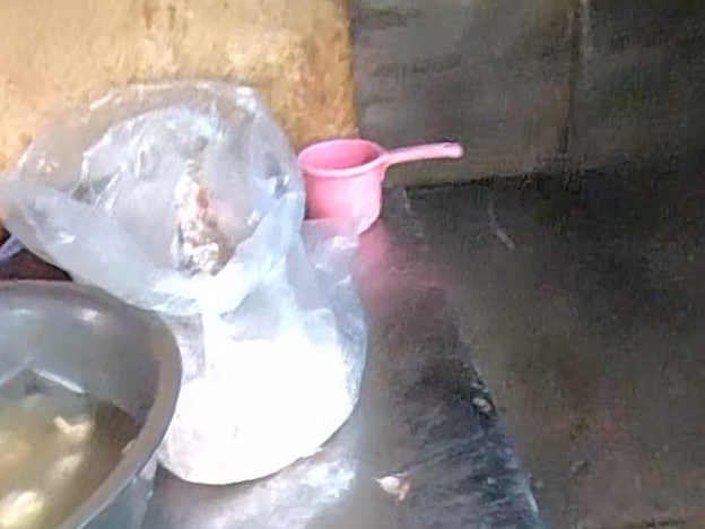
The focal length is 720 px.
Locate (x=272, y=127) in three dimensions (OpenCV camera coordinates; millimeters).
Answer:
(-106, -184, 970)

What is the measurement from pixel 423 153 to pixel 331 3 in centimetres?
29.2

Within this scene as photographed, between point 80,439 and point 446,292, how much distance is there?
509 millimetres

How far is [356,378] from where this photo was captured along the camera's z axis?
764 millimetres

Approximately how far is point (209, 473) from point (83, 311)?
20.6cm

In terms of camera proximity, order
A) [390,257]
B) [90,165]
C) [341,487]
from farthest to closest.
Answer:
[390,257], [90,165], [341,487]

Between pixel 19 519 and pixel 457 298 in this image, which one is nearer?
pixel 19 519

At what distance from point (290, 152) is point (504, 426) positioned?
458 millimetres

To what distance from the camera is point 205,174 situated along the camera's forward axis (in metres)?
0.854

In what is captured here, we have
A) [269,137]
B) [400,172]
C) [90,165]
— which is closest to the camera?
[90,165]

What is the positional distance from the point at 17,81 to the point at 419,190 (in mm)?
665

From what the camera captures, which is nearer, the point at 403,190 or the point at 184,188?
the point at 184,188

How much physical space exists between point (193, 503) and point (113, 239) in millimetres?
267

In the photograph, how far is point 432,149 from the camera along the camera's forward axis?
3.683 ft

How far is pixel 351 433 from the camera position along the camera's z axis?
2.439 ft

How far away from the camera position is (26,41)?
3.701 feet

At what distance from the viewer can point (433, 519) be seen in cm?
64.1

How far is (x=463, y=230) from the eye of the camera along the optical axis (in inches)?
50.15

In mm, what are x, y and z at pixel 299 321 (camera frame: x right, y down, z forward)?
(-53, 58, 736)

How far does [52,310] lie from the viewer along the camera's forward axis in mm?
733

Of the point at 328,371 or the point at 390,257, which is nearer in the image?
the point at 328,371

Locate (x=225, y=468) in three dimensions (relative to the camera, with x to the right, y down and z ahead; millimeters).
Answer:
(-121, 194, 690)

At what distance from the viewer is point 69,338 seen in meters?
0.729
